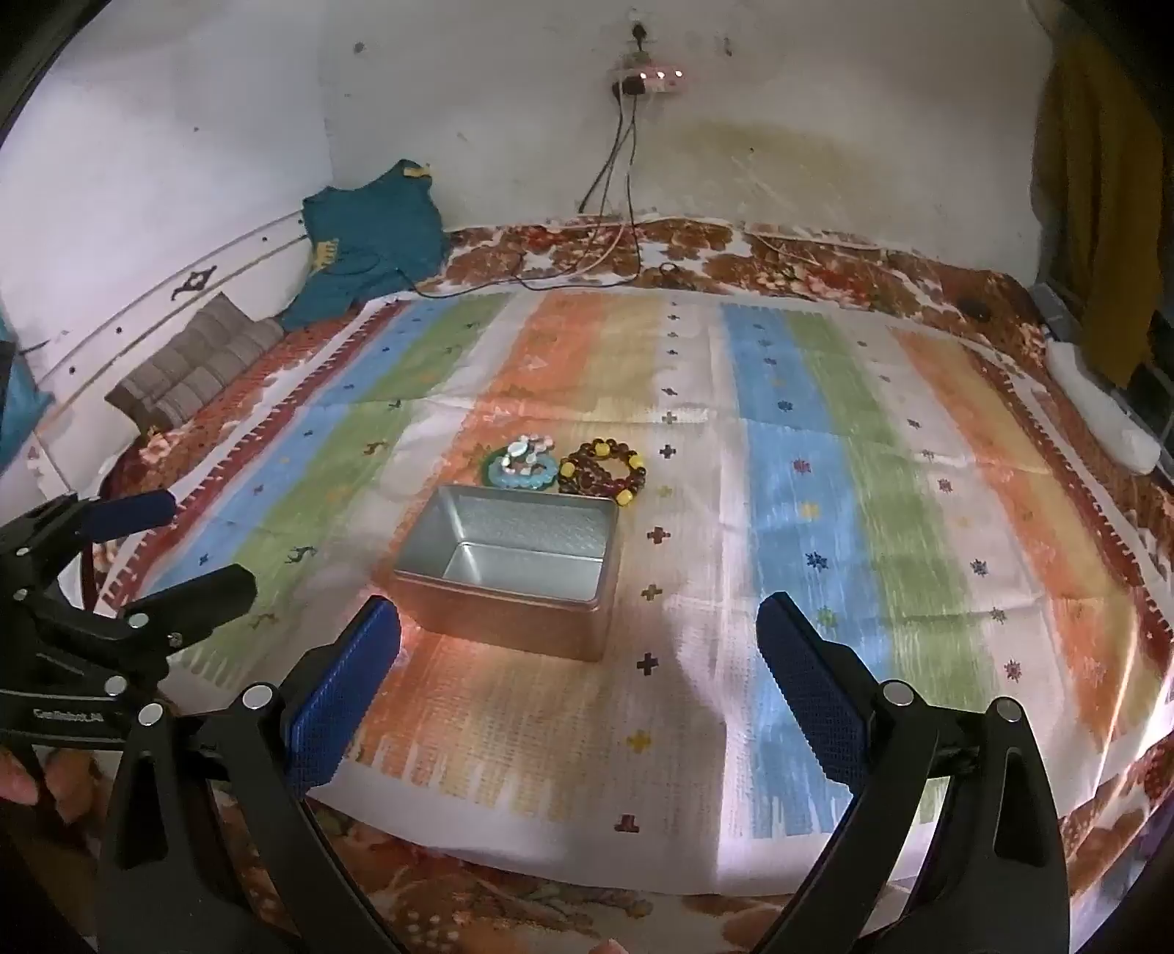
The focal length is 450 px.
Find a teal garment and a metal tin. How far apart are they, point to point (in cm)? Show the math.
Teal garment: at (381, 230), depth ≈ 95.9 cm
Metal tin: at (499, 568), depth ≈ 35.6 cm
Difference across the image ≈ 85.7 cm
Depth difference = 95.9 - 35.6 = 60.3 cm
Distance = sqrt(difference across the image^2 + depth difference^2) = sqrt(85.7^2 + 60.3^2) = 104.8 cm
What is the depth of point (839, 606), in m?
0.31
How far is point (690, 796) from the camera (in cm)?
20.3
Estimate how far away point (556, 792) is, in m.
0.21
